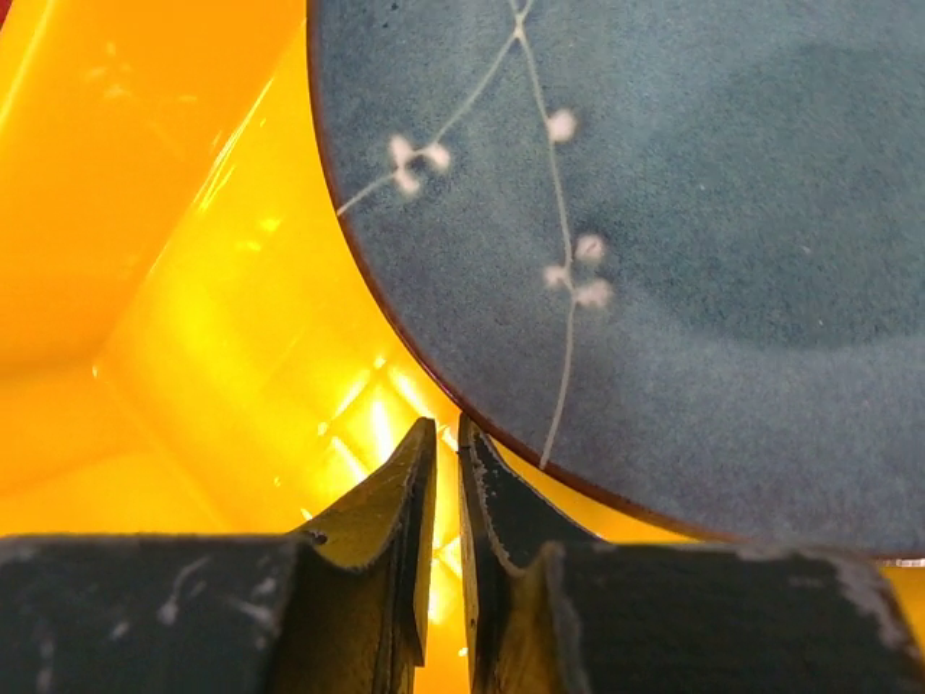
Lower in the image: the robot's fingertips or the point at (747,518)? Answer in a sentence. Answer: The point at (747,518) is lower in the image.
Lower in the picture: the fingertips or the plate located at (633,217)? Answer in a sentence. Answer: The fingertips are lower in the picture.
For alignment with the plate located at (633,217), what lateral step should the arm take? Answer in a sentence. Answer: In the left-right direction, the plate located at (633,217) is displaced from the claw by 4.4 cm right.
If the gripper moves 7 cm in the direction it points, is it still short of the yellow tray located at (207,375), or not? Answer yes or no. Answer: no
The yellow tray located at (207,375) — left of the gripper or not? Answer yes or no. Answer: yes
